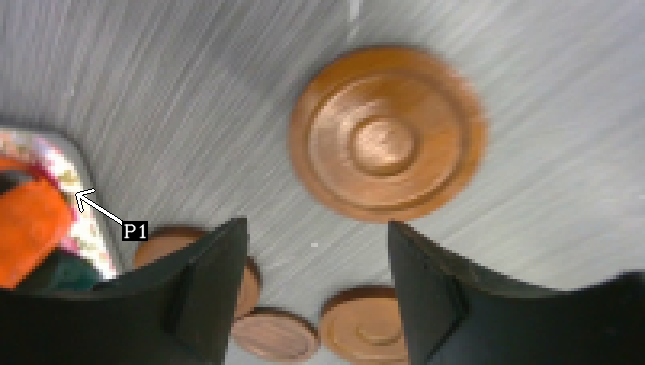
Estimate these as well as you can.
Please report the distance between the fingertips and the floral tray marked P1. Approximately 19.7 cm
